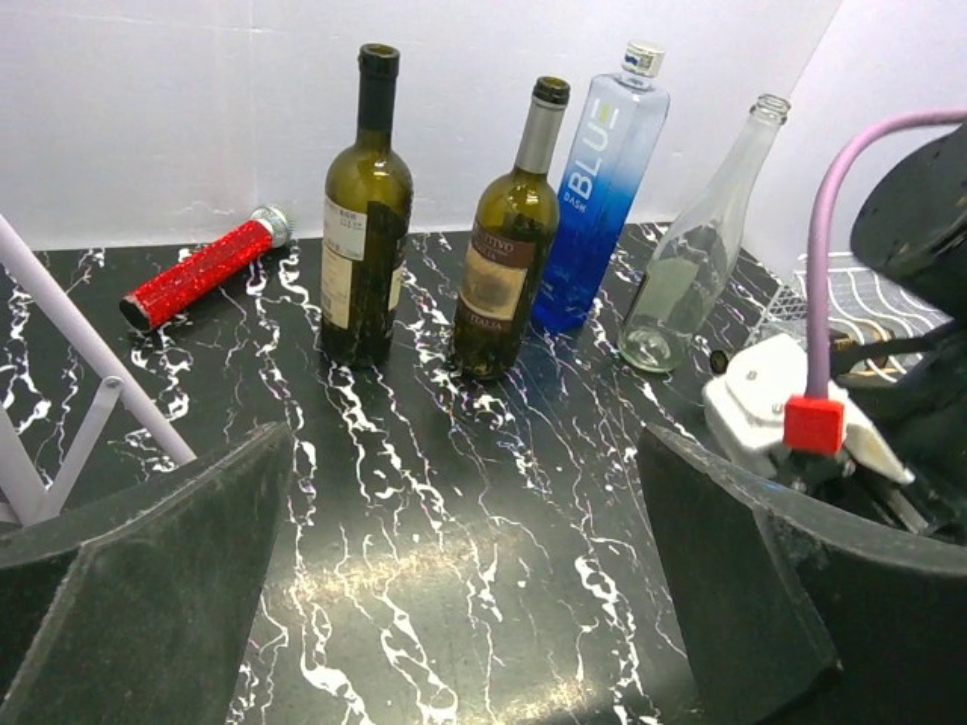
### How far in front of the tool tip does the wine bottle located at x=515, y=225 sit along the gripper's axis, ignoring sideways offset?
0.331m

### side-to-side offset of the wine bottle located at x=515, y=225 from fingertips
0.038m to the right

